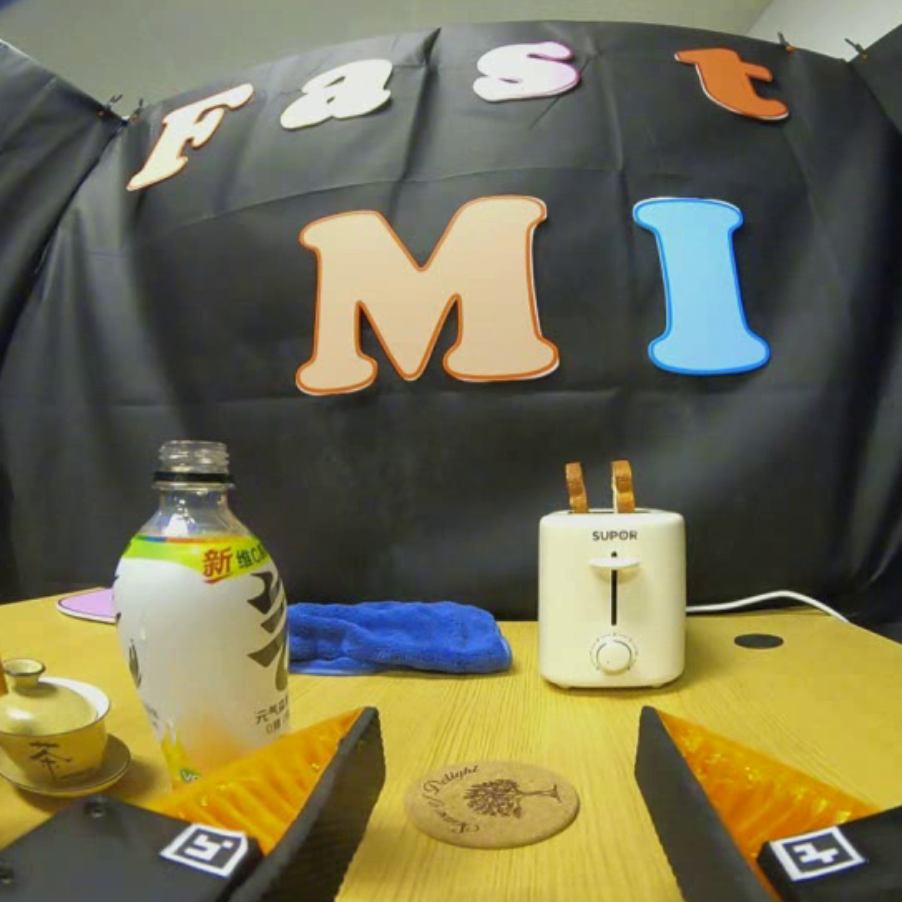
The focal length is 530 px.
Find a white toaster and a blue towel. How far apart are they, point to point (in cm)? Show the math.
White toaster: pixel (607, 552), depth ~ 41.5 cm
Blue towel: pixel (348, 638), depth ~ 47.5 cm
Gap across the image ~ 25.8 cm
Depth gap = 47.5 - 41.5 = 6.0 cm
Distance = sqrt(gap across the image**2 + depth gap**2) = sqrt(25.8**2 + 6.0**2) = 26.5 cm
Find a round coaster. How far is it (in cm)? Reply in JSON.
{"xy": [480, 804], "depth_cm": 23.4}
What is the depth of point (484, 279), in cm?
72.4
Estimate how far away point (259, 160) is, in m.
0.81
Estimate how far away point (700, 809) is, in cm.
8.9
